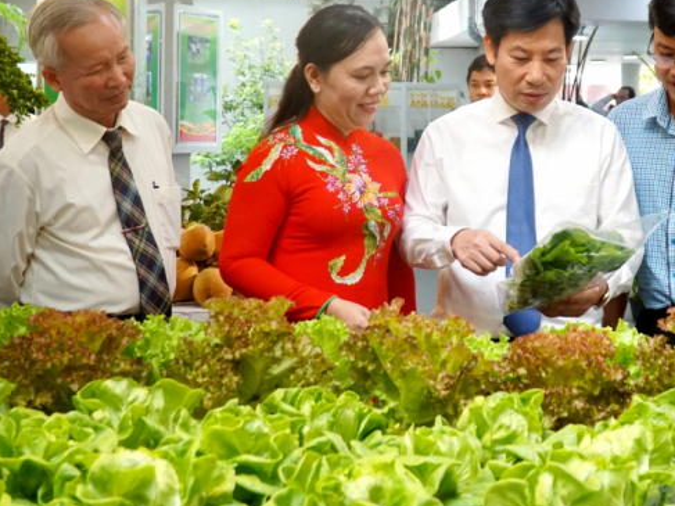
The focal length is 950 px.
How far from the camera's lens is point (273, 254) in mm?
2101

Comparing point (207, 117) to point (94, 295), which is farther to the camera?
point (207, 117)

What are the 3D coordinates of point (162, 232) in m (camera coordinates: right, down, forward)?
(-0.42, -0.05, 2.30)

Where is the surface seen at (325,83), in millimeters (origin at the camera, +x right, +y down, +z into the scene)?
(-27, -372, 2082)

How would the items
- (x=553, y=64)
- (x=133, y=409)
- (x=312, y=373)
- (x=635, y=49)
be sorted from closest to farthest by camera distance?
(x=133, y=409), (x=312, y=373), (x=553, y=64), (x=635, y=49)

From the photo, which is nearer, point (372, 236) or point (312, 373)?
point (312, 373)

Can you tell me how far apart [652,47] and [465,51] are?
1446cm

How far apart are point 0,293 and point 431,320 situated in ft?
3.76

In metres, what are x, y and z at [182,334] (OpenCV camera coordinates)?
(-0.26, 0.14, 1.63)

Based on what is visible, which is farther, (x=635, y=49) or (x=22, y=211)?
(x=635, y=49)

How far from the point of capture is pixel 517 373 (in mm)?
1354

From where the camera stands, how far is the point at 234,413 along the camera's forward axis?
121 centimetres

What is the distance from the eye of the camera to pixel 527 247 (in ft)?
6.51

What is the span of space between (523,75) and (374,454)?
1129 millimetres

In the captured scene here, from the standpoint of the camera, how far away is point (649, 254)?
2085 mm

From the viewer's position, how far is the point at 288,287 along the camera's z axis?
77.8 inches

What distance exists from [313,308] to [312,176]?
298 mm

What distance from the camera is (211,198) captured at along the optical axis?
460cm

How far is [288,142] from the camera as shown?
2088 mm

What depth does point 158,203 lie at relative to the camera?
2.28 m

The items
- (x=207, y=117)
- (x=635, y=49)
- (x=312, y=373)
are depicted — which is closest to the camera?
(x=312, y=373)

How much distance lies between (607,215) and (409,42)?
11.4 feet

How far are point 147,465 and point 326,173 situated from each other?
3.88 feet
